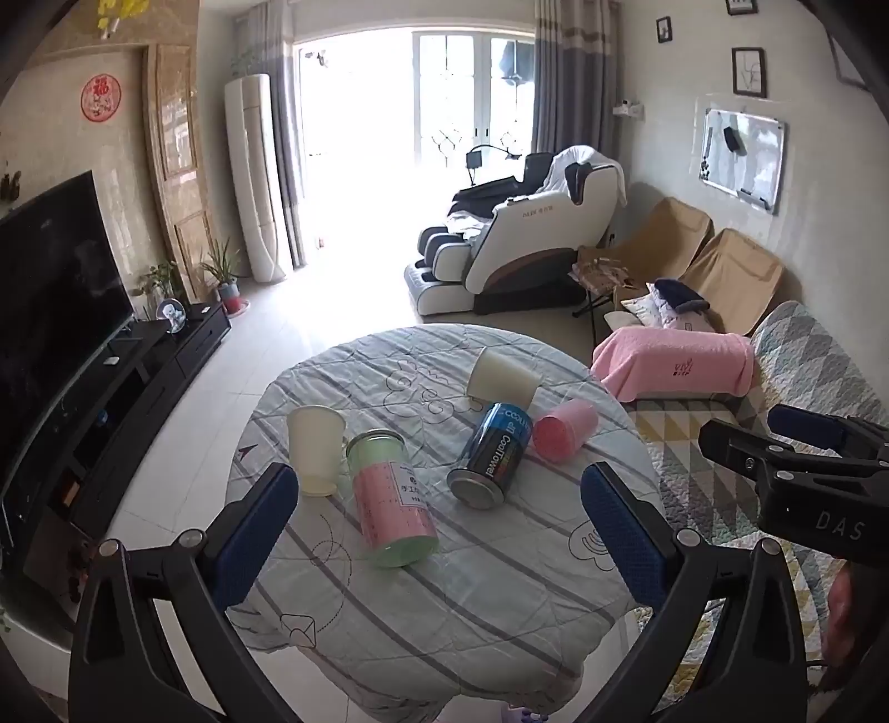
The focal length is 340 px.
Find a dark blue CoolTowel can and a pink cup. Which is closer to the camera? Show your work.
Dark blue CoolTowel can: at (479, 480), depth ≈ 32.0 cm
Pink cup: at (560, 432), depth ≈ 37.7 cm
Compare the depths: 32.0 < 37.7
Answer: dark blue CoolTowel can
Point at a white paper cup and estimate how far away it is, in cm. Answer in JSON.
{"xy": [316, 427], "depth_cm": 36.2}
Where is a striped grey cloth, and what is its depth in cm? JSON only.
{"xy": [501, 616], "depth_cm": 25.1}
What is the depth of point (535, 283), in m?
1.975
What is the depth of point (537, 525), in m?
0.328
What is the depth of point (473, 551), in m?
0.310
